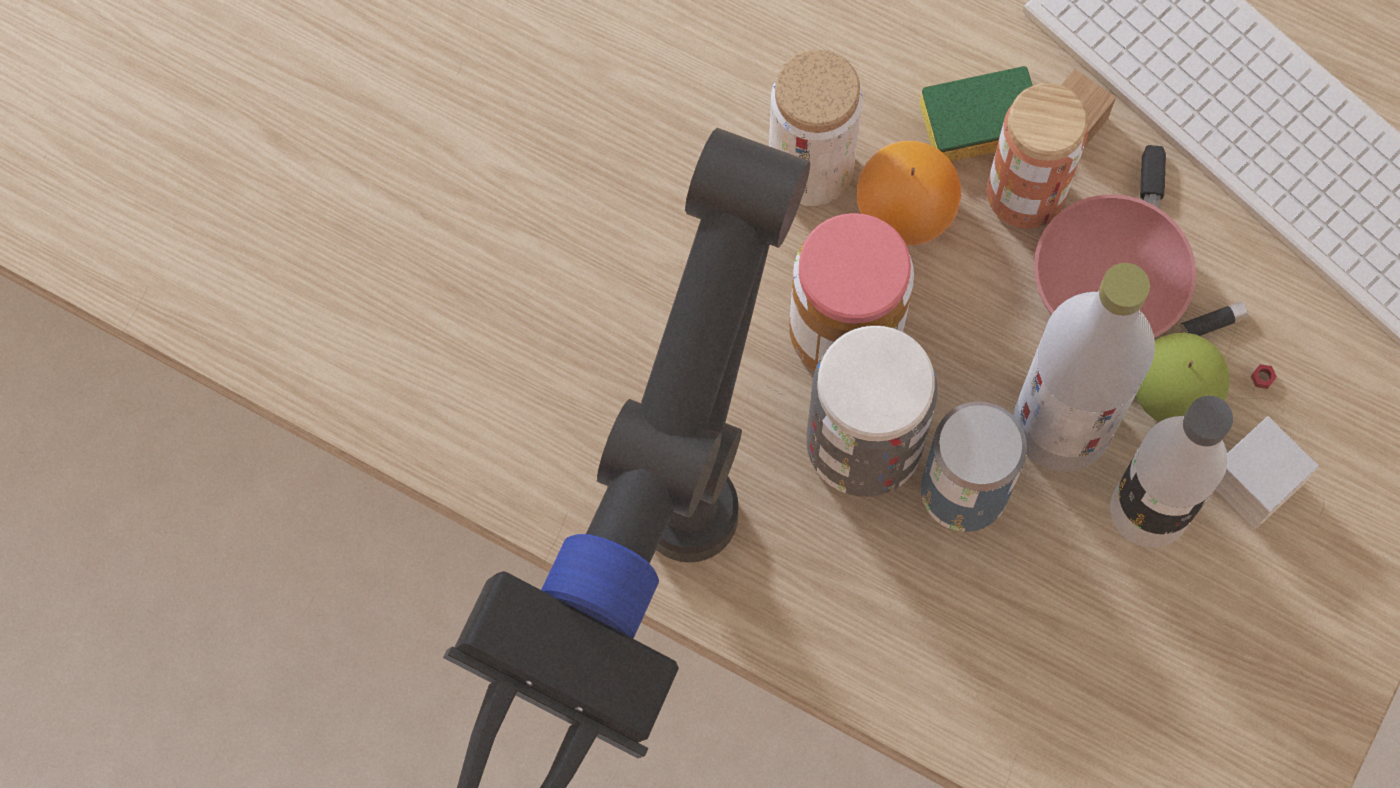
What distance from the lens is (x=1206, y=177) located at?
1.858m

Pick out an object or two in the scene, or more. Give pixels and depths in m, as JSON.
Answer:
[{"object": "bottle", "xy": [1173, 474], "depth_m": 1.618}, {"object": "plug", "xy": [1153, 174], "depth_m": 1.843}]

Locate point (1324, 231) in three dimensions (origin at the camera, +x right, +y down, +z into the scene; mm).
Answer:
(482, -125, 1825)

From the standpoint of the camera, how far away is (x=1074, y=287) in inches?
71.90

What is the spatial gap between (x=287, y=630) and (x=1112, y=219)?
3.275ft

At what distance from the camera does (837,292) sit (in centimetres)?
168.2

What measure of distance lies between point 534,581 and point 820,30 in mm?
747

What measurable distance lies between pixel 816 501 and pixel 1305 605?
370 millimetres

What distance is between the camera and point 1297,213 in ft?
6.002

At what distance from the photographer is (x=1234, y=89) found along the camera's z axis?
6.110 feet

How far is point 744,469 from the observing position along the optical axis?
5.867ft

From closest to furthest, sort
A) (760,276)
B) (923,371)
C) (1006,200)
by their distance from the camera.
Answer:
(760,276) < (923,371) < (1006,200)

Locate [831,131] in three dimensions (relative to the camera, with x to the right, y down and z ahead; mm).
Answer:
(96, -192, 1726)

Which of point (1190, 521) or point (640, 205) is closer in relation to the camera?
point (1190, 521)

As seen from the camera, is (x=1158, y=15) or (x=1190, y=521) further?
(x=1158, y=15)

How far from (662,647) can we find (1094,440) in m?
0.777

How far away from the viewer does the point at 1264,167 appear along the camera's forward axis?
184.2 centimetres

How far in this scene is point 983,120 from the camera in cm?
184.3
